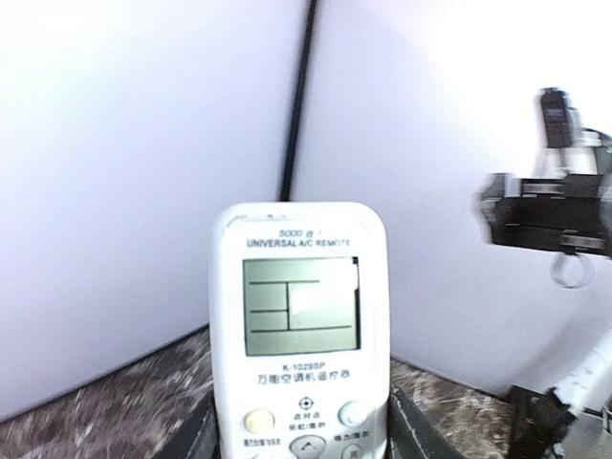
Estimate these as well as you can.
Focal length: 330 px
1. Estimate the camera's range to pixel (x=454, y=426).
52 cm
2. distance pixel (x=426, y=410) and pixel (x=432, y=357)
20 cm
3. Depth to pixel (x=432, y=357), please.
74 cm
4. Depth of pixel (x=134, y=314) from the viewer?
58 cm
